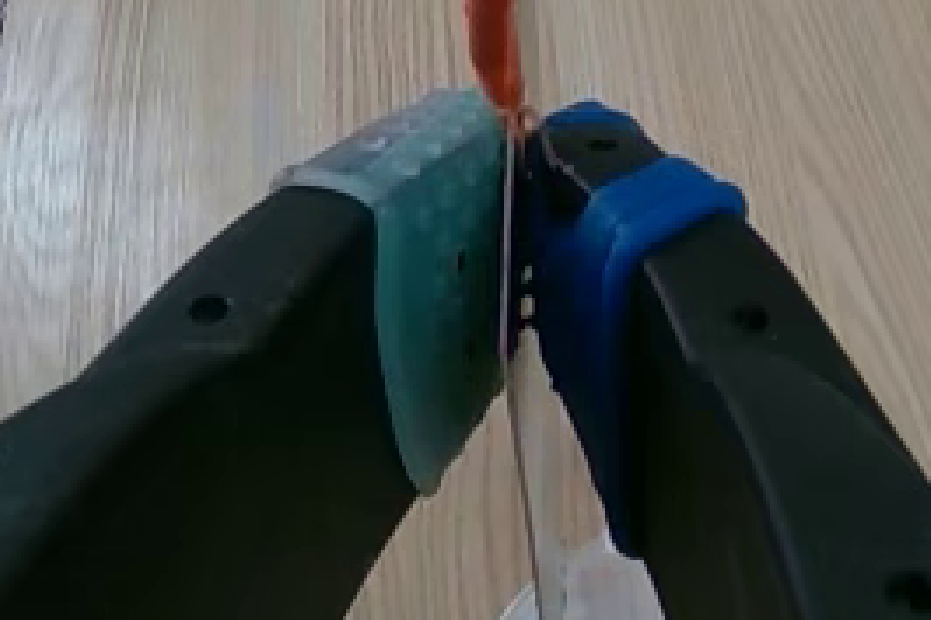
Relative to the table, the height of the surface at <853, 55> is 0mm.
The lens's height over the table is 384mm.
